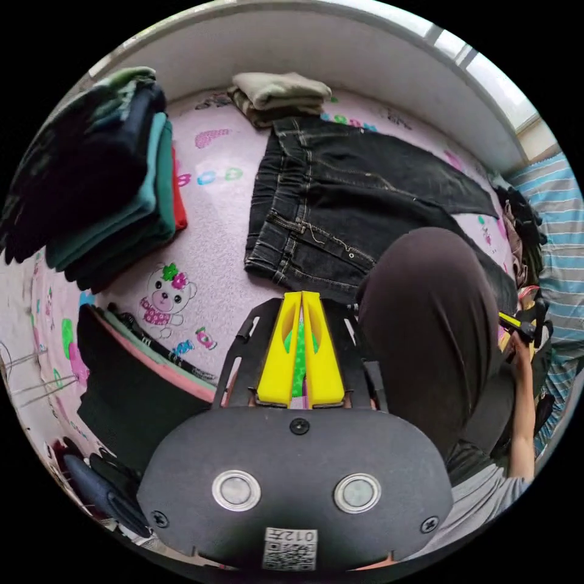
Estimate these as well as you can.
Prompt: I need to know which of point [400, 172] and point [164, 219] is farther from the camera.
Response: I think point [400, 172].

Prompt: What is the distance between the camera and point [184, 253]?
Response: 28 centimetres, roughly.

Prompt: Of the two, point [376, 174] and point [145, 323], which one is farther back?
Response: The more distant is point [376, 174].

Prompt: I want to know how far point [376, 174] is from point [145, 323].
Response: My estimate is 61 centimetres.

